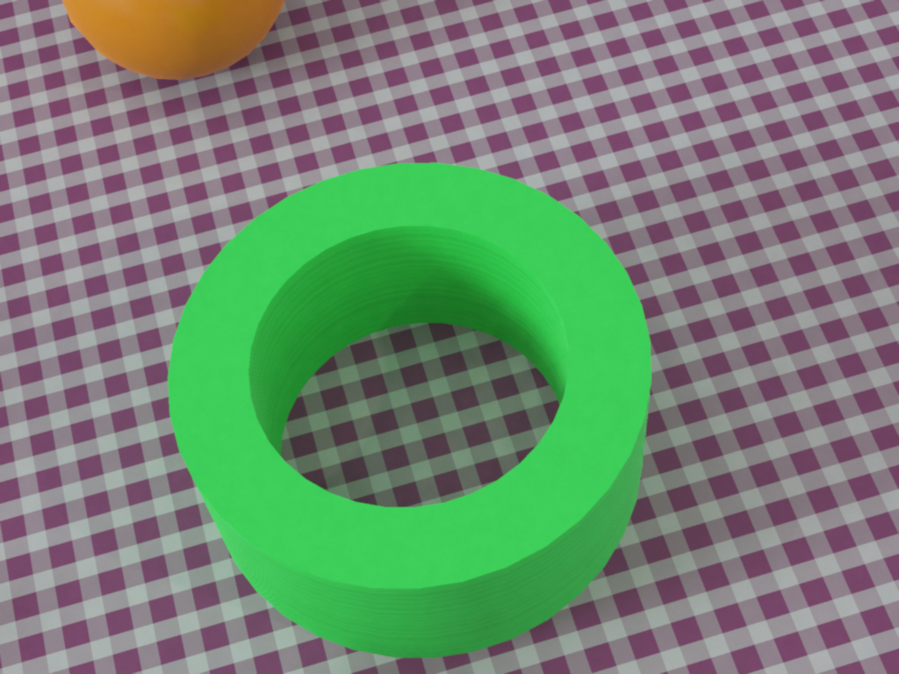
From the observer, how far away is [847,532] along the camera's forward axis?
38.9cm

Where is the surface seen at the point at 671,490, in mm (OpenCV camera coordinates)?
(57, 39, 398)

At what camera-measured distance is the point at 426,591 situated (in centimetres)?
34.1

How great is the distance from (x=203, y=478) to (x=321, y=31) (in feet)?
0.592

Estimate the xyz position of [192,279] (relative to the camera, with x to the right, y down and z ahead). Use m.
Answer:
(-0.073, -0.016, 0.439)

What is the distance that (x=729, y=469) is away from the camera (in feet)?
1.311

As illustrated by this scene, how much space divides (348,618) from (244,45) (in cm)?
17.9

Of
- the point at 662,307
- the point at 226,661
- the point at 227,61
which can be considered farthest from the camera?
the point at 227,61

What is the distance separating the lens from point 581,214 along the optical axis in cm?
44.2

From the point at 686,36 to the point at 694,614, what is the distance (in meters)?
0.184

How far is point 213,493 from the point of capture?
1.157ft

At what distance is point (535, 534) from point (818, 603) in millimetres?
84

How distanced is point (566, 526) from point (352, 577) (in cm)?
4.9

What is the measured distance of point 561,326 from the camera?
373mm

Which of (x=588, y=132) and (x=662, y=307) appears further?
(x=588, y=132)

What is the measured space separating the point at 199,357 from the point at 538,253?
0.281ft

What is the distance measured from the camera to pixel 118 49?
443mm

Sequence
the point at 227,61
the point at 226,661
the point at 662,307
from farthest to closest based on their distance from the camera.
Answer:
the point at 227,61, the point at 662,307, the point at 226,661

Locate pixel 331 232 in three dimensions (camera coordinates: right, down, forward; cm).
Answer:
(-2.9, -2.6, 38.6)

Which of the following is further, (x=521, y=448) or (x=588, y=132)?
(x=588, y=132)

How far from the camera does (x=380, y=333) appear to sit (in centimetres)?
42.6

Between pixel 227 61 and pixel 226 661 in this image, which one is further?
pixel 227 61

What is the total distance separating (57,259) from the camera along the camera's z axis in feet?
1.462
